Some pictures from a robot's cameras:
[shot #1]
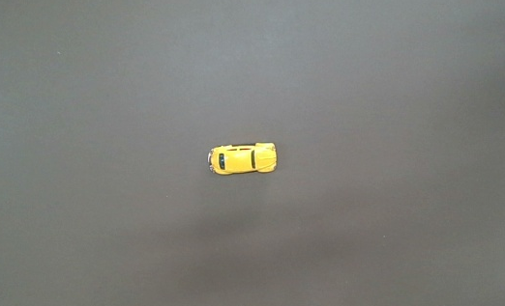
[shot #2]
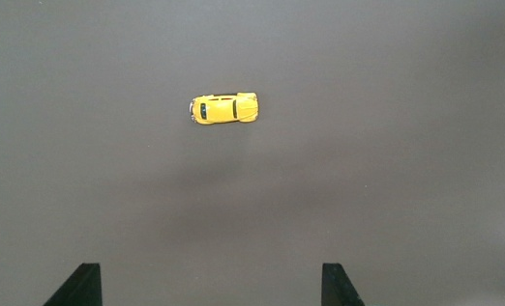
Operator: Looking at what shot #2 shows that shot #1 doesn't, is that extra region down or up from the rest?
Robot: Down
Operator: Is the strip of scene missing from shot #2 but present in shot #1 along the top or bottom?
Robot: Top
